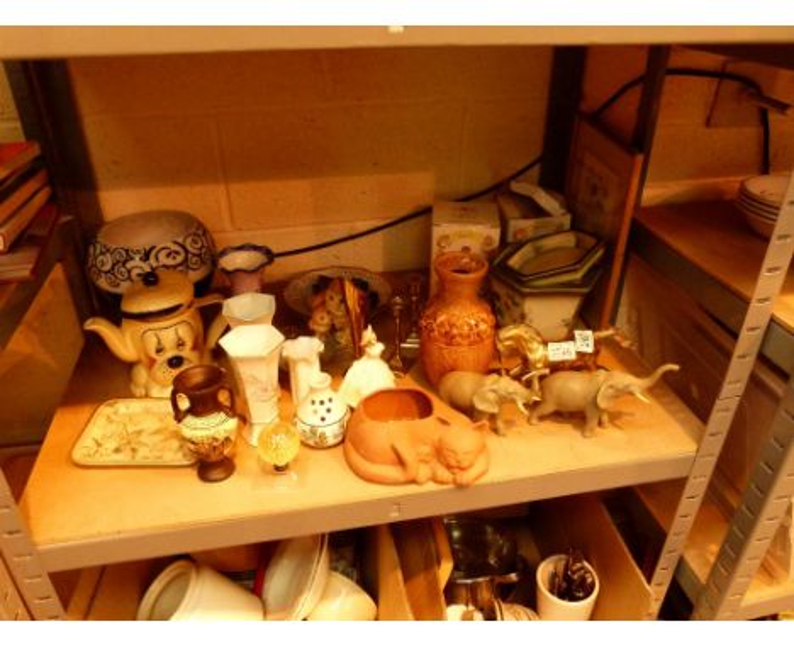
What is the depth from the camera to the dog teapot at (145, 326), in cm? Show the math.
Edge pixels: (130, 372), (221, 298)
True size across the line of sight ≈ 14.1 cm
Apparent size = √((221 − 130)² + (372 − 298)²) = 117 px
Focal length ≈ 640 px
Distance from the camera = focal length × true size / apparent size = 640 × 14.1 / 117 = 77.1 cm
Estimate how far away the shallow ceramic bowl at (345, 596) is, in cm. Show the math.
Edge pixels: (307, 616), (376, 616)
True size across the line of sight ≈ 9.3 cm
Apparent size = 376 − 307 = 69 px
Distance from the camera = focal length × true size / apparent size = 640 × 9.3 / 69 = 86.3 cm
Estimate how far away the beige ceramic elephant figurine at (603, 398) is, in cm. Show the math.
Edge pixels: (542, 380), (679, 370)
True size across the line of sight ≈ 16.1 cm
Apparent size = √((679 − 542)² + (380 − 370)²) = 137 px
Distance from the camera = focal length × true size / apparent size = 640 × 16.1 / 137 = 75.2 cm
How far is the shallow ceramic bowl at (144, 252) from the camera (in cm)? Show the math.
Edge pixels: (87, 259), (215, 244)
True size across the line of sight ≈ 16.4 cm
Apparent size = √((215 − 87)² + (259 − 244)²) = 129 px
Distance from the camera = focal length × true size / apparent size = 640 × 16.4 / 129 = 81.4 cm
